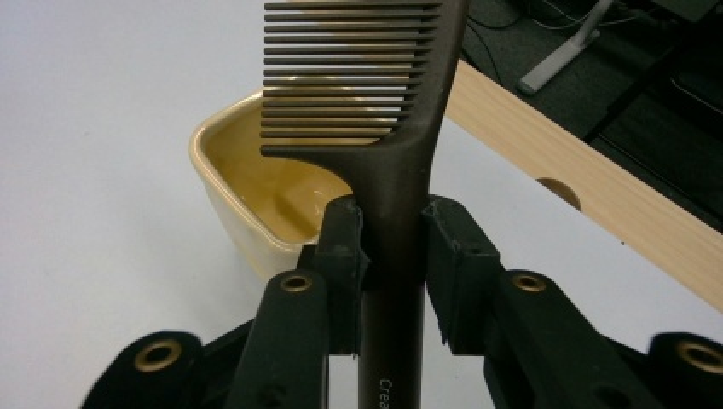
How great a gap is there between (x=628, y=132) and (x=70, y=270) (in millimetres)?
1522

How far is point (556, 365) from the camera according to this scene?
51 millimetres

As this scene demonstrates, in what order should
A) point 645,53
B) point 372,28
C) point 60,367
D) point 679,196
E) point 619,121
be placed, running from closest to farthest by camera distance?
point 372,28, point 60,367, point 679,196, point 619,121, point 645,53

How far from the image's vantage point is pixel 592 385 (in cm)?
4.8

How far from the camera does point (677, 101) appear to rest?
828mm

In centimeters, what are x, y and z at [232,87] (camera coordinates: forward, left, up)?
(32.0, 11.1, 10.1)

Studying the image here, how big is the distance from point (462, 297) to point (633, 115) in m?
1.575

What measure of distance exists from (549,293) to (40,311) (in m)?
0.278

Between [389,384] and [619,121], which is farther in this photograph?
[619,121]

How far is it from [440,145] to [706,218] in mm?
1263

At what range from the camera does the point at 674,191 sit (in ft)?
3.772

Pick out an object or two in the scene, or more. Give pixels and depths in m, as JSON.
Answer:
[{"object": "dark brown plastic comb", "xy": [375, 94], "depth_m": 0.095}]

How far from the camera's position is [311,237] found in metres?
0.256

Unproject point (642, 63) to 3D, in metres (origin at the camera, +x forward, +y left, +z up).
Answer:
(1.459, -1.116, 0.556)

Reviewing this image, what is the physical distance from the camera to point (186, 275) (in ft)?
0.785

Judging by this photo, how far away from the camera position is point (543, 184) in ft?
1.084

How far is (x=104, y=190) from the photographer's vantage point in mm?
263

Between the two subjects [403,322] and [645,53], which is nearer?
[403,322]
